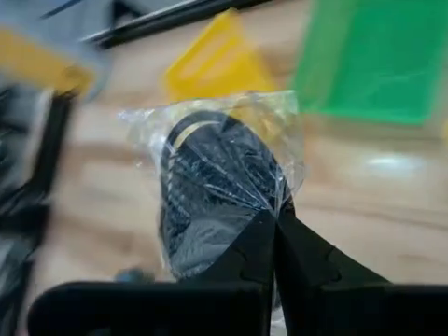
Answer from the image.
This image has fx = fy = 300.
front-most of the wrapped disc at (216, 182), point (205, 62)	The wrapped disc at (216, 182)
Distance (point (442, 234), the wrapped disc at (216, 182))	19.9 cm
more distant: point (231, 234) or point (427, 125)	Point (427, 125)
d(point (205, 62), point (195, 166))	27.3 cm
camera range to point (253, 160)	12.2 cm
camera proximity point (388, 105) vs point (195, 166)	Point (195, 166)
Euclidean distance point (253, 160) to point (427, 125)	19.9 cm
